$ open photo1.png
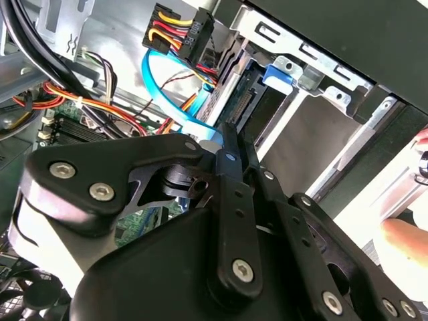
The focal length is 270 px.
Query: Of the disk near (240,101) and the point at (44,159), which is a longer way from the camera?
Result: disk near (240,101)
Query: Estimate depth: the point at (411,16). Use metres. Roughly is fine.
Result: 0.12
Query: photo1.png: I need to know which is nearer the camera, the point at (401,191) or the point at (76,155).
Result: point at (76,155)
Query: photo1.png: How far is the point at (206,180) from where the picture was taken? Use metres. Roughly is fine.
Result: 0.11
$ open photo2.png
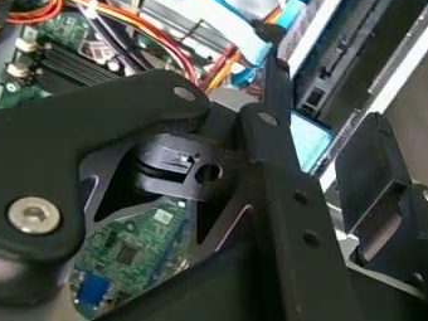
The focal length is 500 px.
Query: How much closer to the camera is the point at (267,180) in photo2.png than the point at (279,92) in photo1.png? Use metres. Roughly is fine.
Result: 0.06
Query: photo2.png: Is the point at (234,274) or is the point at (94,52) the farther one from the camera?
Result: point at (94,52)
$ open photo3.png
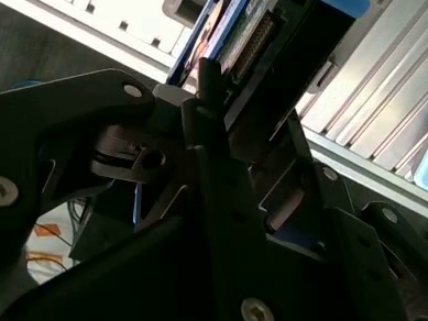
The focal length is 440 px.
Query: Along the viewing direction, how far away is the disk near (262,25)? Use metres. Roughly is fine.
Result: 0.13
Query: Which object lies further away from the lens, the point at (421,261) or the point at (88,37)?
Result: point at (88,37)
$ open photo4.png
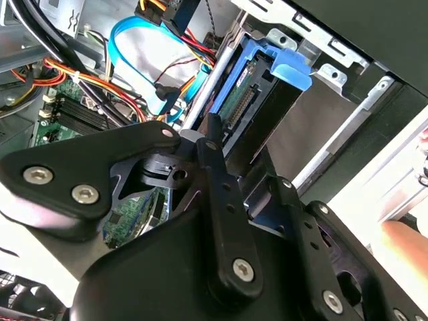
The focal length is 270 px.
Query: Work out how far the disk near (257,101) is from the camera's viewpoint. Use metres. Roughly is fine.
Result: 0.14
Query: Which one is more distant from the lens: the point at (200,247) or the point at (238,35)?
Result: point at (238,35)
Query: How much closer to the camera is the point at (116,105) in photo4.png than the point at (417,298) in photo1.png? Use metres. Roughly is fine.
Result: 0.07
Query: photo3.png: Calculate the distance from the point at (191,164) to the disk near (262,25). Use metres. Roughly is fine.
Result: 0.06
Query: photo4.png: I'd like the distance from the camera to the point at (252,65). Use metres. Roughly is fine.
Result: 0.14
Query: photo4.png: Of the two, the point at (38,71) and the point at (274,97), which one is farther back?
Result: point at (38,71)
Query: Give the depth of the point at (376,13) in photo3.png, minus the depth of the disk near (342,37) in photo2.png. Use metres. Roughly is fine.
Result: 0.28
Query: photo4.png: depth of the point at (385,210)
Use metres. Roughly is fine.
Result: 0.40
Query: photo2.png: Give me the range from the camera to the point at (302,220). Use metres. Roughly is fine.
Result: 0.08
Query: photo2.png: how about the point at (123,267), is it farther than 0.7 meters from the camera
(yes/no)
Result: no
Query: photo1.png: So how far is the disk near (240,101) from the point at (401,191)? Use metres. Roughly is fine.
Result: 0.36
